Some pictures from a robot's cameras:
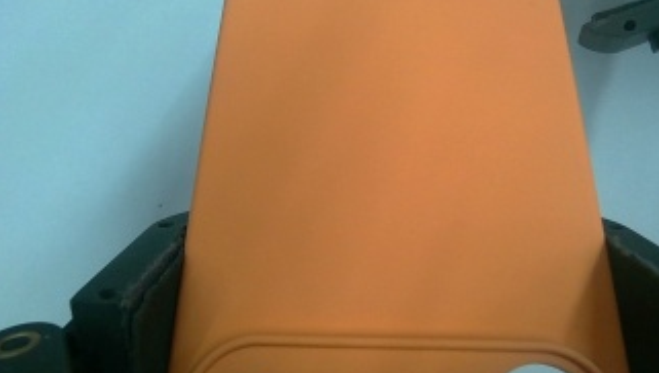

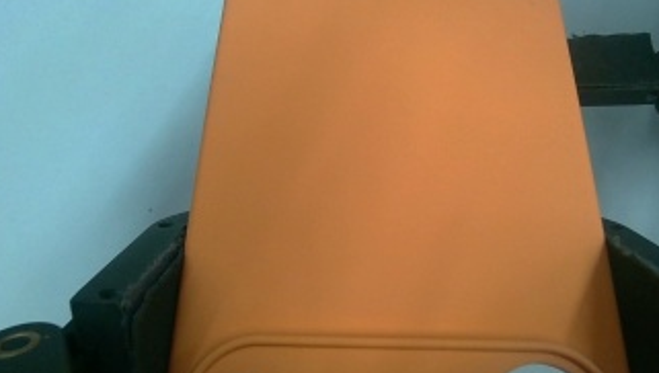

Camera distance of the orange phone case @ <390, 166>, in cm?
7.8
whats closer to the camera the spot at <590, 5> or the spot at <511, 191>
spot at <511, 191>
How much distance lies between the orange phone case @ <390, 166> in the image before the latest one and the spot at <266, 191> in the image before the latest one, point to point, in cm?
2.2
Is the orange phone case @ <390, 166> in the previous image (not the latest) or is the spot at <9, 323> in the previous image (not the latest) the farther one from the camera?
spot at <9, 323> in the previous image (not the latest)
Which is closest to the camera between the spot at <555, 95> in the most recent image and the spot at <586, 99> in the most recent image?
spot at <555, 95> in the most recent image
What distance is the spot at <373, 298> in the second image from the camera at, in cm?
6.9
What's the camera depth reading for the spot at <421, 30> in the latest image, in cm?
8.8
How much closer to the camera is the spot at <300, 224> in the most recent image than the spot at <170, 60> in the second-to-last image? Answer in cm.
12.8
